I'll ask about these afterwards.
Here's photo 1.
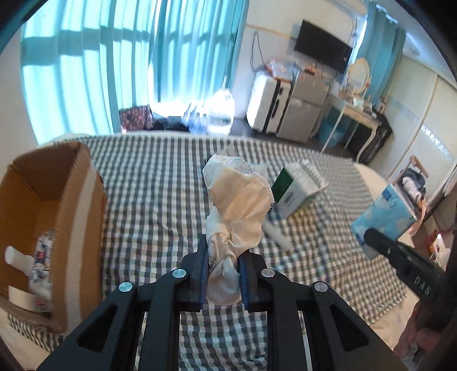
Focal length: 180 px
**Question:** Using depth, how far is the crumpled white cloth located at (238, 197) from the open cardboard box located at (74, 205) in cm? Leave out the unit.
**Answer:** 20.3

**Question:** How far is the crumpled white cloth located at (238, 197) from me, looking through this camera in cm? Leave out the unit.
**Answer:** 10.6

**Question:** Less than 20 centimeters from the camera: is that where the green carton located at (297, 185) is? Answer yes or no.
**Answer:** No

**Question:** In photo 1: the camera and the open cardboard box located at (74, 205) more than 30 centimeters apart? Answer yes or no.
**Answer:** No

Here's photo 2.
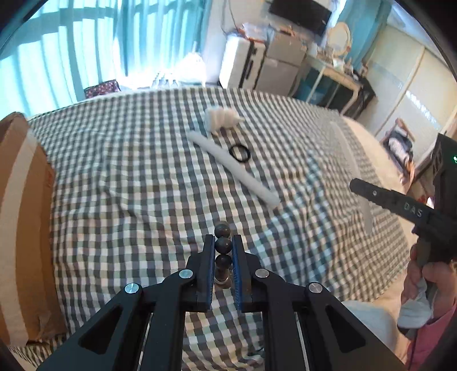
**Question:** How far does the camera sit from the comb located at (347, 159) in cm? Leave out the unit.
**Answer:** 36.5

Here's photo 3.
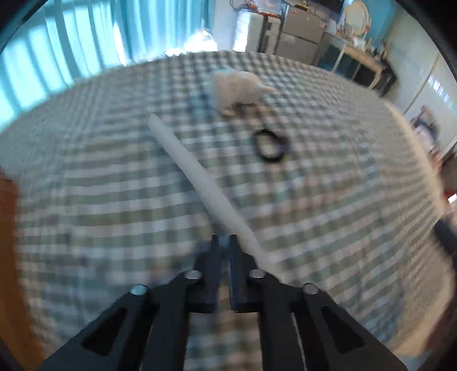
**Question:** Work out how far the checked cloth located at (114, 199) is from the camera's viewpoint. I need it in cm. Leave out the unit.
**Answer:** 12.2

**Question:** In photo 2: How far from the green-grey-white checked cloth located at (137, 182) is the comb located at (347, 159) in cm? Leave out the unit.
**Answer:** 47.2

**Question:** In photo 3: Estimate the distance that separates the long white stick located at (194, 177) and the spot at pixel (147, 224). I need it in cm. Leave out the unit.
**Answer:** 4.8

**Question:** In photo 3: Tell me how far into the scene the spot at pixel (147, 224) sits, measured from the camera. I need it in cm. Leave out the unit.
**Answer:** 11.8

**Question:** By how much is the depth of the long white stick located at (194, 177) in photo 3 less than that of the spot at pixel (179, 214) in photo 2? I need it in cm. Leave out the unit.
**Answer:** 10.2

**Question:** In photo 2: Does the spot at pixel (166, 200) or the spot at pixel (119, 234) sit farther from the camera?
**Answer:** spot at pixel (166, 200)

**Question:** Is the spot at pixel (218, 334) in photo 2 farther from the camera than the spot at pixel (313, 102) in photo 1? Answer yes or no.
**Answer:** No

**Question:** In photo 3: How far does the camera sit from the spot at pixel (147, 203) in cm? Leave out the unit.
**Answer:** 12.4

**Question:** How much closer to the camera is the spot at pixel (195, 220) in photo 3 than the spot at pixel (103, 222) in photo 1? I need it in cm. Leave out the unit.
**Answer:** 15.4

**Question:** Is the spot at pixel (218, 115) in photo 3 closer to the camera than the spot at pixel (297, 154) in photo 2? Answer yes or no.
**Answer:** Yes

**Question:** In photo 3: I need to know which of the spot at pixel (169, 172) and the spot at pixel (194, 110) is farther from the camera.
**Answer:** spot at pixel (194, 110)

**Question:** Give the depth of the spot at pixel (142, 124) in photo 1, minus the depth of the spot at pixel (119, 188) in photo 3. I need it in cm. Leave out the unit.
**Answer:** 122.8

